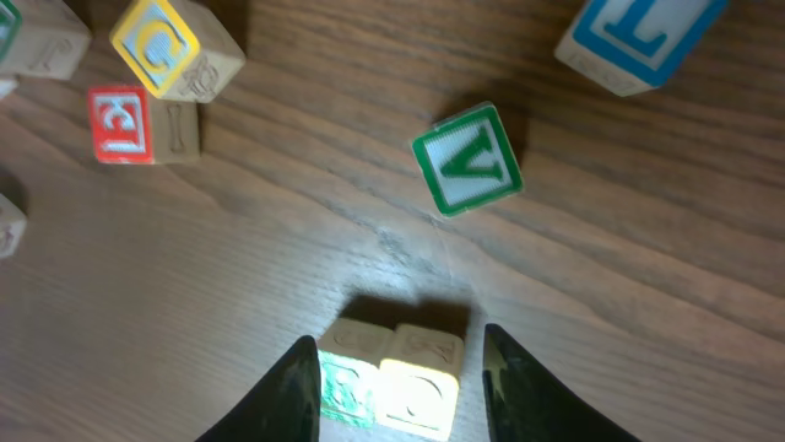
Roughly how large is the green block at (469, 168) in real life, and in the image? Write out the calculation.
True size ≈ 3.0 cm
Opposite edges: (450, 119), (484, 204)
Size in the image = √((484 − 450)² + (204 − 119)²) = 92 px
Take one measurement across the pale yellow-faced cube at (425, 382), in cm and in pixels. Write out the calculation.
True size ≈ 3.0 cm
Opposite edges: (380, 373), (459, 390)
Size in the image = √((459 − 380)² + (390 − 373)²) = 81 px
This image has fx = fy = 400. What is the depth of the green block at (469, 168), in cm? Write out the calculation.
Distance from the camera = focal length × true size / size in the image = 400 × 3.0 / 92 = 13.0 cm
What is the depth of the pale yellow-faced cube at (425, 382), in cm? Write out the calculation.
Distance from the camera = focal length × true size / size in the image = 400 × 3.0 / 81 = 14.8 cm
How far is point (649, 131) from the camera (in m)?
0.142
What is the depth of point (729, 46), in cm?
13.1
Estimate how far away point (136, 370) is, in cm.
22.7
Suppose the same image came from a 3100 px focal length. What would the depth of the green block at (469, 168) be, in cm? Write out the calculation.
Distance from the camera = focal length × true size / size in the image = 3100 × 3.0 / 92 = 101.1 cm
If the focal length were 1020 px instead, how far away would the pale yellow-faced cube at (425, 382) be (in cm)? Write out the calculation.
Distance from the camera = focal length × true size / size in the image = 1020 × 3.0 / 81 = 37.8 cm
